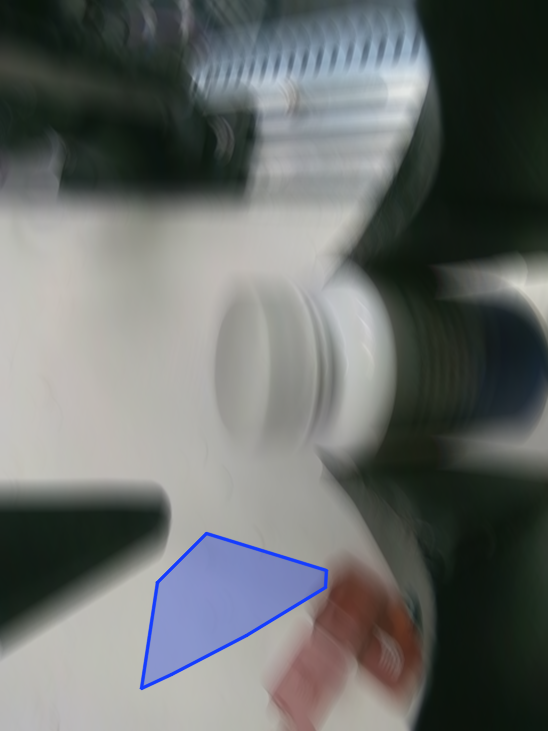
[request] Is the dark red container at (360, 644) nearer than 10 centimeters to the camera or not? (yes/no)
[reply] no
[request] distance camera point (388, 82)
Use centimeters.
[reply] 27.4
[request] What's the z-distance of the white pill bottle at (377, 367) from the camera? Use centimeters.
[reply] 9.9
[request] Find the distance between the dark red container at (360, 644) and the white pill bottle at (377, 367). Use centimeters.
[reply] 19.2
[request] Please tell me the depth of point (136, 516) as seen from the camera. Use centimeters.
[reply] 10.5
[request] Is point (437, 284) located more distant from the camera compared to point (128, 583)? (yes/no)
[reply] no
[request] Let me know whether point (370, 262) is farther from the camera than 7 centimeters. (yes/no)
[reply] yes
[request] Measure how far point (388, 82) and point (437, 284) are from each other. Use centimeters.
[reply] 21.7
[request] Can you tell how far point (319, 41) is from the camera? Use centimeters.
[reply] 30.0
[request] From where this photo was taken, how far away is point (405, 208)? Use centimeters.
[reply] 8.0
